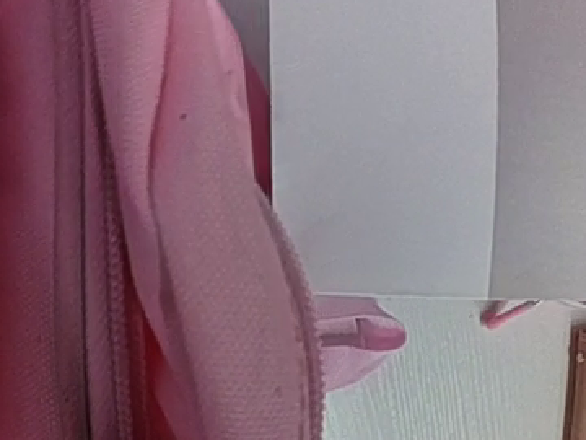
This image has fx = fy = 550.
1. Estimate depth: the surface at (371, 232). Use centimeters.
20 cm
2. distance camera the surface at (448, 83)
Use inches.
7 in
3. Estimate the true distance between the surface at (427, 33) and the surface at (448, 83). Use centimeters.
2 cm
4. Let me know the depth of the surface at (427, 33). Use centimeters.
19 cm
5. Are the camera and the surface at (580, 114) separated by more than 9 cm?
yes
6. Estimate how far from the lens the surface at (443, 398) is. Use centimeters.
29 cm
